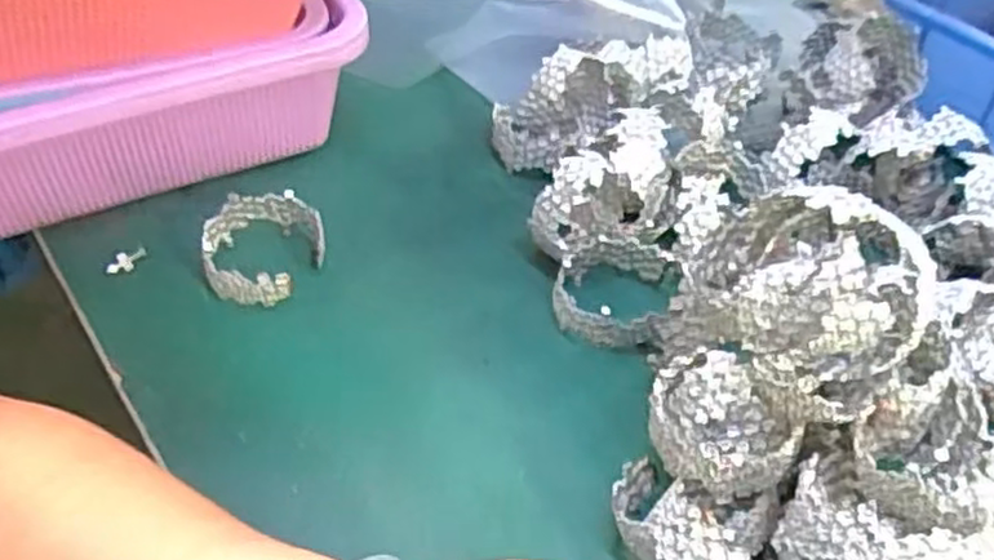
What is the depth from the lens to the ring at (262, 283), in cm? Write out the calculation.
Edges: (200, 248), (326, 248)
Actual span across the view ≈ 6.7 cm
Span in pixels = 326 - 200 = 126 px
Focal length ≈ 890 px
Distance = focal length × actual span / span in pixels = 890 × 6.7 / 126 = 47.3 cm
